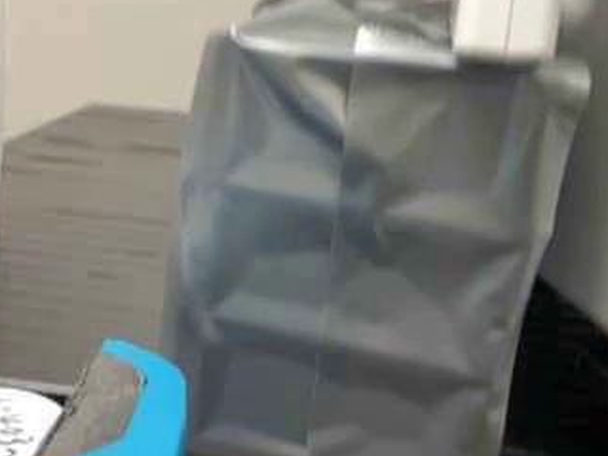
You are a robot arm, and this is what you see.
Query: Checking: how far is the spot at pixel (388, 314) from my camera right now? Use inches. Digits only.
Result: 8.1
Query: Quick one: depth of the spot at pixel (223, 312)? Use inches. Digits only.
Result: 8.3
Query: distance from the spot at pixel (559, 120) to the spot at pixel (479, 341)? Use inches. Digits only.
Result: 2.2
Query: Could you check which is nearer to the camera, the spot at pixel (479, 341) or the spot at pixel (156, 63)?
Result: spot at pixel (479, 341)
